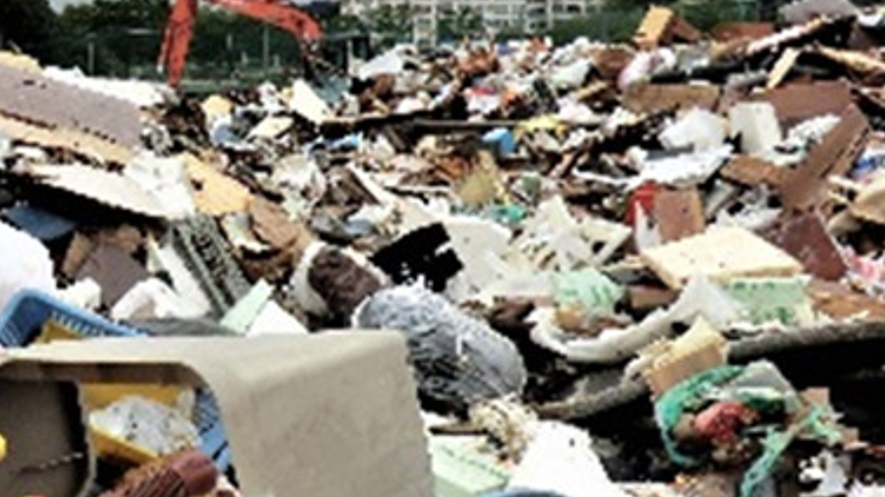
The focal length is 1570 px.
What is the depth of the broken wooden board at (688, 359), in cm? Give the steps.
Edge pixels: (641, 376), (724, 336)
True span ≈ 31.7 cm
Apparent span = √((724 - 641)² + (376 - 336)²) = 92 px
Distance from the camera = focal length × true span / apparent span = 1570 × 31.7 / 92 = 541.0 cm
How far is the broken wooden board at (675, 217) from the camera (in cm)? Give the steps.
Edge pixels: (678, 187), (678, 240)
True span ≈ 29.1 cm
Apparent span = 240 - 187 = 53 px
Distance from the camera = focal length × true span / apparent span = 1570 × 29.1 / 53 = 862.0 cm
